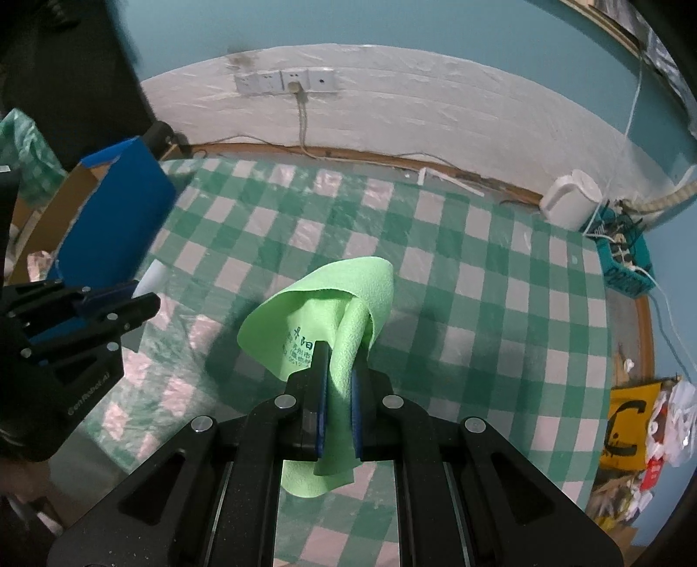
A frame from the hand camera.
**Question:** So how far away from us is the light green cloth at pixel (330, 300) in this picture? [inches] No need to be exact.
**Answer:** approximately 5 in

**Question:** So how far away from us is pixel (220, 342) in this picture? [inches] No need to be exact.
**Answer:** approximately 9 in

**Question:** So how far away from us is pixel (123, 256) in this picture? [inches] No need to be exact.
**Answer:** approximately 10 in

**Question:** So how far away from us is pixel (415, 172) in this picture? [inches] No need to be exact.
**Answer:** approximately 32 in

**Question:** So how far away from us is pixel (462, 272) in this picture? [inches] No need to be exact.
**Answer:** approximately 10 in

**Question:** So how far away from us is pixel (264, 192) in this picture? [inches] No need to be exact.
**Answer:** approximately 12 in

